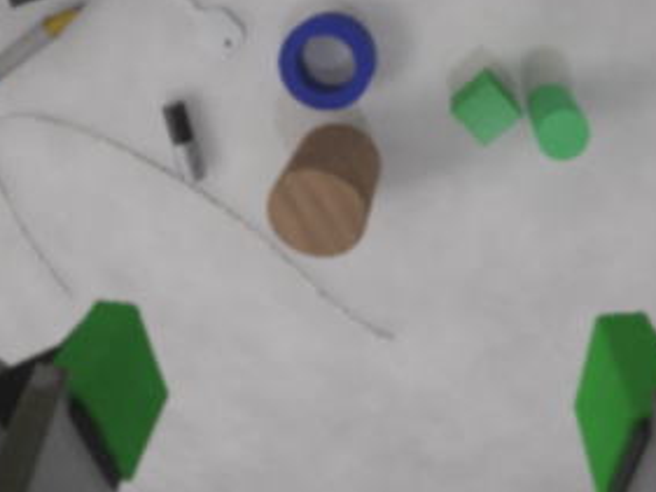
The battery @ 183,141 appears at a camera distance of 12.9 in.
The surface at 409,176 appears at a camera distance of 12.8 in.
The surface at 451,47 appears at a camera distance of 11.0 in.
The marker @ 26,47 appears at a camera distance of 12.4 in.
